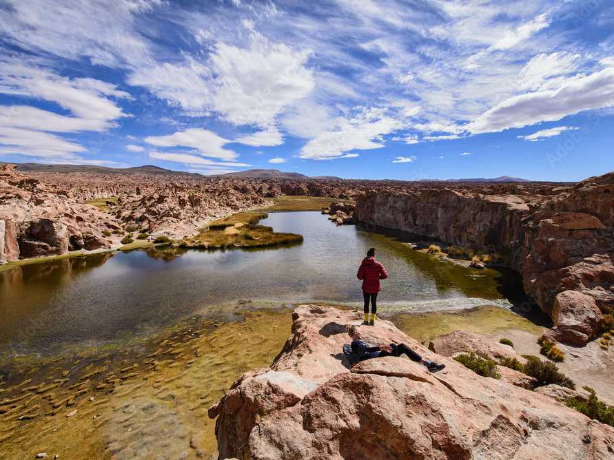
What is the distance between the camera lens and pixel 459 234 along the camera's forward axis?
4162 cm

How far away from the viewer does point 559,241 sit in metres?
19.2

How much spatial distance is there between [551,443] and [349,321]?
6.26 meters

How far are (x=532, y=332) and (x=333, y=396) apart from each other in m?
16.2

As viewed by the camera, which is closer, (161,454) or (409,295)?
(161,454)

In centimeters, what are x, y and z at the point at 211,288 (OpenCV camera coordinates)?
(-768, 478, 2243)

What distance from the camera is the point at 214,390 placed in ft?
34.6

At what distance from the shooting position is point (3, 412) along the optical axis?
381 inches

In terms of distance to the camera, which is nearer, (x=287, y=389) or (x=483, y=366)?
(x=287, y=389)

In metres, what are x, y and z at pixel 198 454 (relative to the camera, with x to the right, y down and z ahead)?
(-3.07, 6.35, 7.82)

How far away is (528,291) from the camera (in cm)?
1957

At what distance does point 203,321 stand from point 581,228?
2592 cm

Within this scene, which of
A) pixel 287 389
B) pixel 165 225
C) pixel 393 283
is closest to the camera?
pixel 287 389

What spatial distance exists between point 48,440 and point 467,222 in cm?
4542

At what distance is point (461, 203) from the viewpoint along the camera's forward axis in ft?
143

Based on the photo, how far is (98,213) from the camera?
41982 mm

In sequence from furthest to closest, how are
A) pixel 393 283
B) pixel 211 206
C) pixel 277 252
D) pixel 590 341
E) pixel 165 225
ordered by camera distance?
1. pixel 211 206
2. pixel 165 225
3. pixel 277 252
4. pixel 393 283
5. pixel 590 341

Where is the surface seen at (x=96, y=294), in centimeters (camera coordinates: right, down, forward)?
(-1555, 479, 2062)

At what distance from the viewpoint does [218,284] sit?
23424 millimetres

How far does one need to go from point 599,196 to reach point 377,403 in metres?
24.4

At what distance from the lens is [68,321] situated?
1640cm

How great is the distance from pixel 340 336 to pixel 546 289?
16868 millimetres

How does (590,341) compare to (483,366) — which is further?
(590,341)
